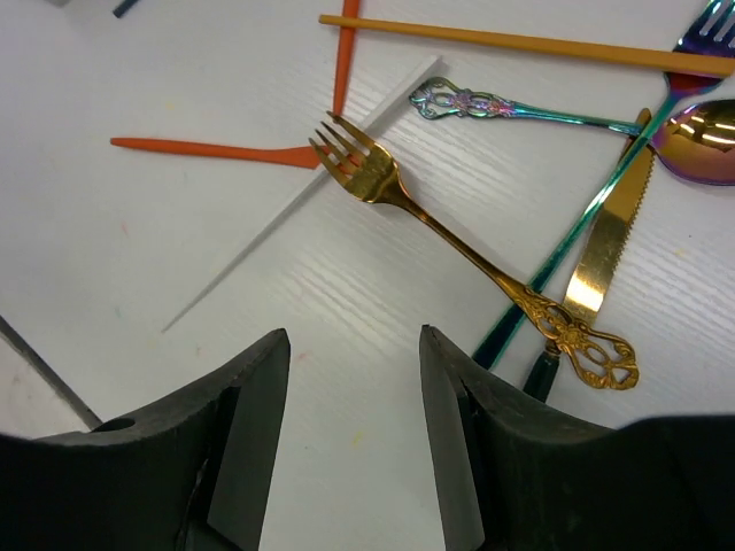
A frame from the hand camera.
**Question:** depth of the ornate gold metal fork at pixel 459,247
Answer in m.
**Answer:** Roughly 0.22 meters from the viewpoint.

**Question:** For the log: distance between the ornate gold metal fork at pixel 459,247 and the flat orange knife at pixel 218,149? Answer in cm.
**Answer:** It comes to 15 centimeters.

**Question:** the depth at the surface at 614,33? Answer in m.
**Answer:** Roughly 0.20 meters.

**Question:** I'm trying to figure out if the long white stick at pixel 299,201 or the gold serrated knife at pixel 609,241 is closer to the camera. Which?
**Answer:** The gold serrated knife is in front.

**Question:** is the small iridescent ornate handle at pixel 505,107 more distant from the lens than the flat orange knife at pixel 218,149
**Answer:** no

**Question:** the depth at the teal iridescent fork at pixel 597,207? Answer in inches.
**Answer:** Estimated at 8 inches.

